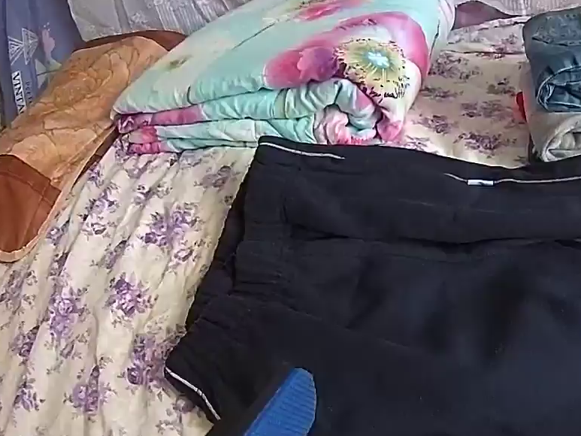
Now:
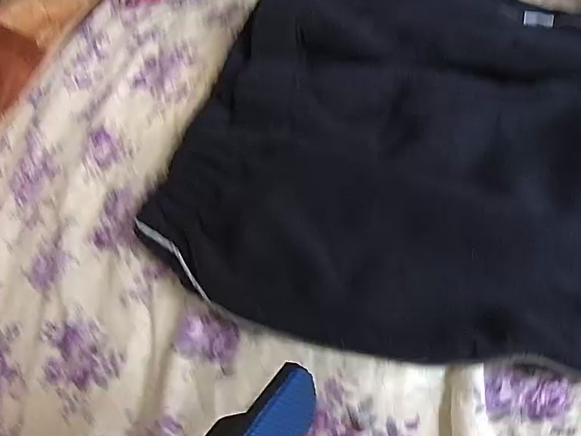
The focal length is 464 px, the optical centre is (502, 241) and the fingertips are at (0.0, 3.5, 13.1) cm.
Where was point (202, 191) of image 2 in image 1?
[219, 348]
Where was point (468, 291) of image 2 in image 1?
[419, 425]
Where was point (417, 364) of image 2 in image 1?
out of view
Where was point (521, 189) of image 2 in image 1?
[459, 346]
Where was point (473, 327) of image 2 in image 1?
out of view
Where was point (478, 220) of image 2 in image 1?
[425, 373]
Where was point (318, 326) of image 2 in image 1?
out of view
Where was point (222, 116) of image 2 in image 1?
[227, 284]
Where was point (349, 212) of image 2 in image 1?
[332, 370]
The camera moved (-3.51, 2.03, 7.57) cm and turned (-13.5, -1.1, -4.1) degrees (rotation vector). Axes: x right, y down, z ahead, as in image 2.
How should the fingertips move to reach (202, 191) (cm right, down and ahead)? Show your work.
Match in image 1: (219, 348)
Lens distortion: too large to triangulate
Depth: about 19.8 cm
Right of the camera: about -15.2 cm
Down from the camera: about -2.5 cm
From the fingertips = (right, down, depth) - fingertips = (-15.2, -2.5, 19.8) - (0.0, 3.5, 13.1) = (-15.2, -6.0, 6.7) cm
Would the fingertips close on that exact spot? no
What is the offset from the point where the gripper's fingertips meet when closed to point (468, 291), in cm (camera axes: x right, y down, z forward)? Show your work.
Match in image 1: (419, 425)
Lens distortion: too large to triangulate
Depth: about 19.7 cm
Right of the camera = (x - centre x) * depth / focal length = (468 - 502) * 19.7 / 464 = -1.4 cm
Down from the camera = (y - centre y) * depth / focal length = (291 - 241) * 19.7 / 464 = 2.1 cm
From the fingertips = (right, down, depth) - fingertips = (-1.4, 2.1, 19.7) - (0.0, 3.5, 13.1) = (-1.4, -1.4, 6.6) cm
Would the fingertips close on that exact spot? no
